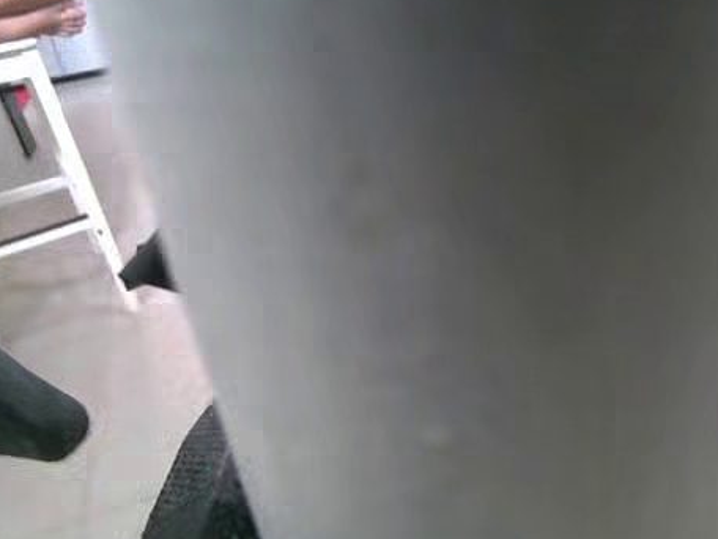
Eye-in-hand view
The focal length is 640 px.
Find the depth of the point at (249, 361). (Unit: cm) 6.5 centimeters
Estimate the distance from the camera to the leg seen at (460, 197). (Unit: cm) 4.9 centimeters
please estimate depth for the point at (454, 325)
(Unit: cm) 5.5 centimeters
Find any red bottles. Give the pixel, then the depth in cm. I don't see the red bottles anywhere in the frame.
